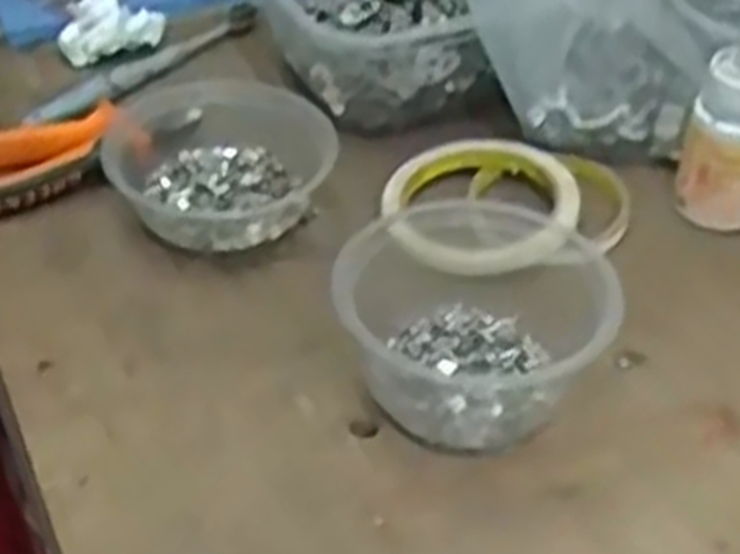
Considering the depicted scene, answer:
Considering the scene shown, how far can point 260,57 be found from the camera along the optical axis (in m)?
0.773

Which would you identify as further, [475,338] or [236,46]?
[236,46]

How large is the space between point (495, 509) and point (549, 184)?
201 mm

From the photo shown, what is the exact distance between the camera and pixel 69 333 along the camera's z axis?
0.550 meters

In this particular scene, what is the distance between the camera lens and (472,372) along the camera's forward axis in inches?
20.83

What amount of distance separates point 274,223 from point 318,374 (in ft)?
0.292

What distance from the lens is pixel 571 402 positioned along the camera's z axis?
54.4cm

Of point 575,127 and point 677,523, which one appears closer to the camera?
point 677,523

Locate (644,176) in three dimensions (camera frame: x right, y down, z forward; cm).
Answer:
(14.0, -5.1, 65.5)

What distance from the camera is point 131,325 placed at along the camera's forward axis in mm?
559

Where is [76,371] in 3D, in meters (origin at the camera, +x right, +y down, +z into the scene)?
(-0.128, 0.041, 0.536)

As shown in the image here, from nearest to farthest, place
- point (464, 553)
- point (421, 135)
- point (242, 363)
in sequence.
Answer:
point (464, 553)
point (242, 363)
point (421, 135)

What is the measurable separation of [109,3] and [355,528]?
1.254ft

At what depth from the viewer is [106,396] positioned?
0.527 metres

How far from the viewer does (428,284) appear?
0.563 m

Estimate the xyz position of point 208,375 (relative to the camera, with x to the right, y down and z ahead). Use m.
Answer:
(-0.071, 0.043, 0.542)

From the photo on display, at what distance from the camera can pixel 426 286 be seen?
563 millimetres

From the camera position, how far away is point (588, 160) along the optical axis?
65.5 cm

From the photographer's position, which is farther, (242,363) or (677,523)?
(242,363)

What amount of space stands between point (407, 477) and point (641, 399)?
11.1 centimetres

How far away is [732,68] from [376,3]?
199 millimetres

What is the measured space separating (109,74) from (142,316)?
0.196 meters

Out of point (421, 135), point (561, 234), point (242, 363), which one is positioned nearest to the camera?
point (242, 363)
